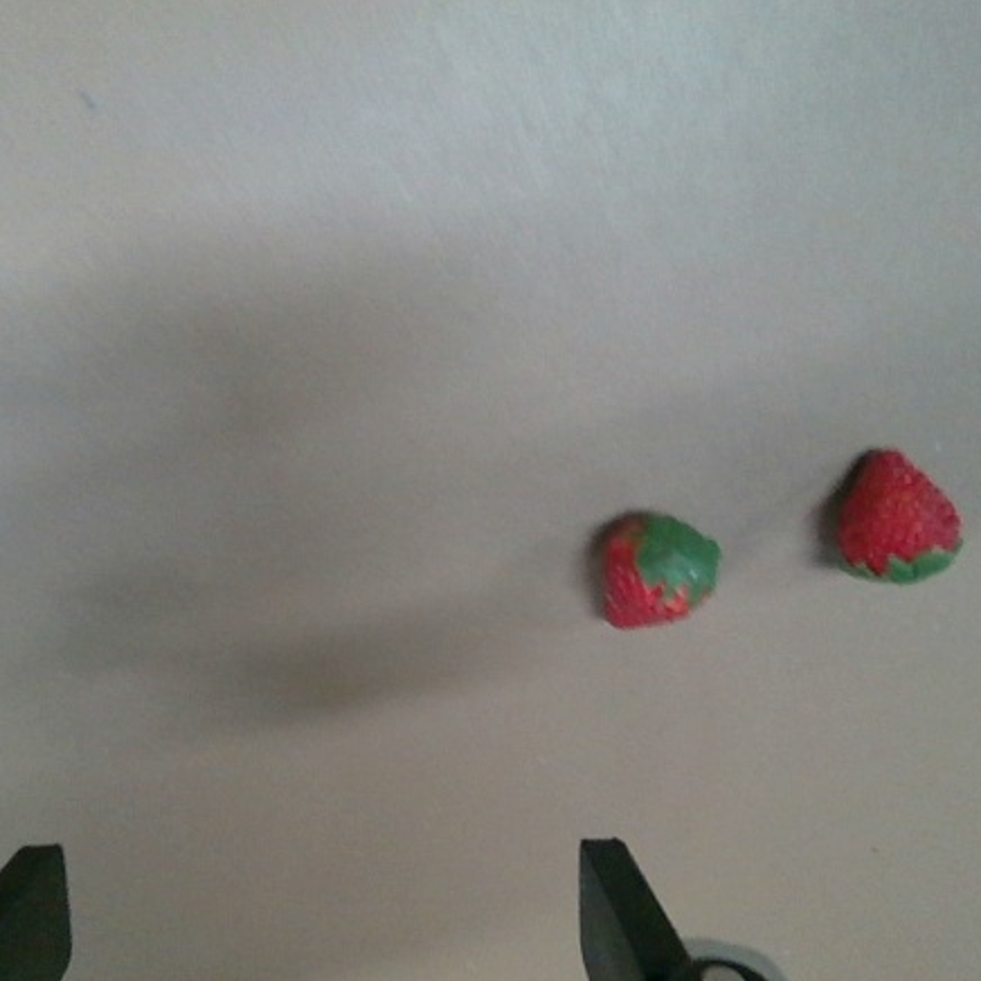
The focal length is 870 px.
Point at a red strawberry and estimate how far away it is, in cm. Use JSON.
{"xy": [901, 529], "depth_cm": 23.8}
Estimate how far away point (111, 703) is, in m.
0.28
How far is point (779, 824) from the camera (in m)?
0.30
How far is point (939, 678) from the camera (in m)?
0.28
